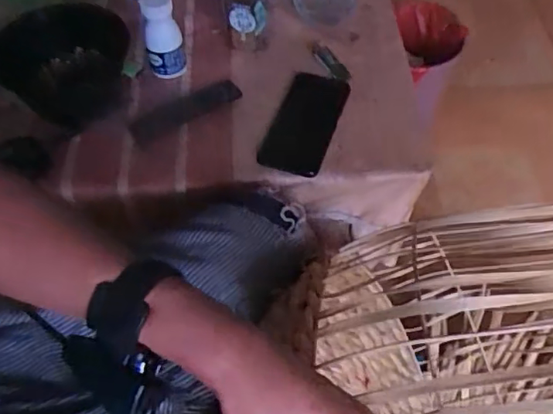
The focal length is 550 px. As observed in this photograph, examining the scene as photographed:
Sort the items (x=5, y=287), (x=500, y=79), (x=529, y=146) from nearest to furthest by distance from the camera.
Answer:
(x=5, y=287) → (x=529, y=146) → (x=500, y=79)

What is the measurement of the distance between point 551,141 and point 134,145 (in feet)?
2.86

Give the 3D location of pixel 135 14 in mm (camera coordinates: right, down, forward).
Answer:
(-224, -308, 871)

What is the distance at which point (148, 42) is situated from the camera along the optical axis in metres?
0.70

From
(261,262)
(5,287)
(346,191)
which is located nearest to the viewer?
(5,287)

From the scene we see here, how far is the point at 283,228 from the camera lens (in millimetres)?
561

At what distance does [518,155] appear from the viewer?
1.14 meters

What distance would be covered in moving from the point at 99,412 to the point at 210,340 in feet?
0.62

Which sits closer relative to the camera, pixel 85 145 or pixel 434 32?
pixel 85 145

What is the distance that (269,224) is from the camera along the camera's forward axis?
557mm

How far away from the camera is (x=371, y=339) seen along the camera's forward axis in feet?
2.50

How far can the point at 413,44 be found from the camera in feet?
3.81

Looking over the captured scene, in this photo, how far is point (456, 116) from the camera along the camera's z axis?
3.991 feet

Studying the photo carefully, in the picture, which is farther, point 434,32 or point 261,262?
point 434,32

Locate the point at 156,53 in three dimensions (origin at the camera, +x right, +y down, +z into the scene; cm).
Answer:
(-15.5, -19.8, 70.4)

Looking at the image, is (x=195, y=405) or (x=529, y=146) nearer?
(x=195, y=405)

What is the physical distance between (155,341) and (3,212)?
0.464 feet

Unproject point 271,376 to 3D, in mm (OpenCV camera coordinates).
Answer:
(-3, 93, 301)

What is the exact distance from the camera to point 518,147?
1.15 meters

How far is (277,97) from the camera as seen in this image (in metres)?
0.73

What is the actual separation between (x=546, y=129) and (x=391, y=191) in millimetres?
652

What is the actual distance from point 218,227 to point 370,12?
0.46 m

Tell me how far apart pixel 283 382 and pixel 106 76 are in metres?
0.57
